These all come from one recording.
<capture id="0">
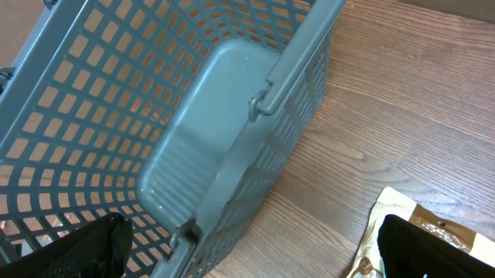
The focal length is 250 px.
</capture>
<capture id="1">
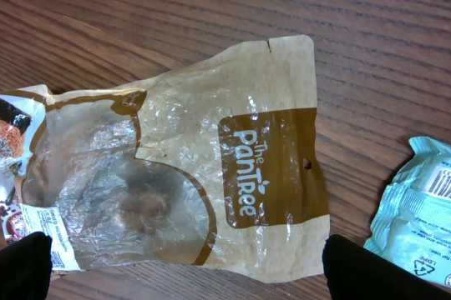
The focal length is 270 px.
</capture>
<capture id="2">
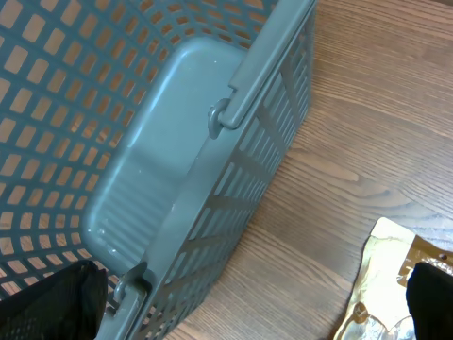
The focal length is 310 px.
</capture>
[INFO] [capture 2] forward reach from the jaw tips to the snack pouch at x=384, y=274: 7.3 inches
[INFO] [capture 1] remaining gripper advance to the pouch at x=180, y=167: 2.8 inches
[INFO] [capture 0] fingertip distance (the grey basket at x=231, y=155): 2.7 inches
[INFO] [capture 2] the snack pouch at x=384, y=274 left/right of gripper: right
